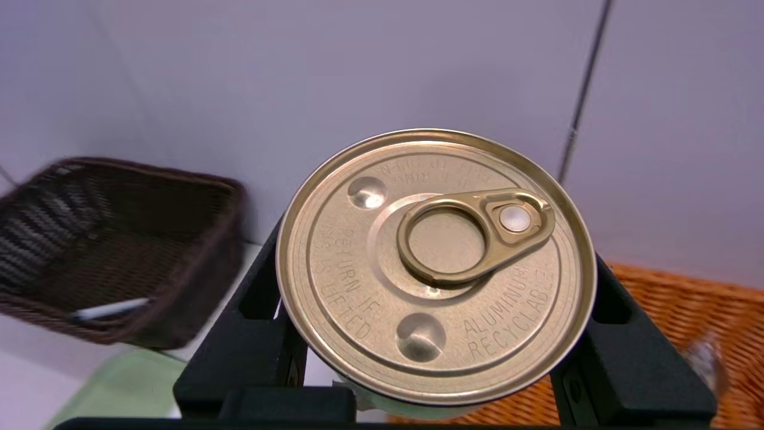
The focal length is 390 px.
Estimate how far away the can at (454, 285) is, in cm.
8.3
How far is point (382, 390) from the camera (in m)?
0.067
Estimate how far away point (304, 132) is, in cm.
35.5
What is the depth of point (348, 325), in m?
0.074
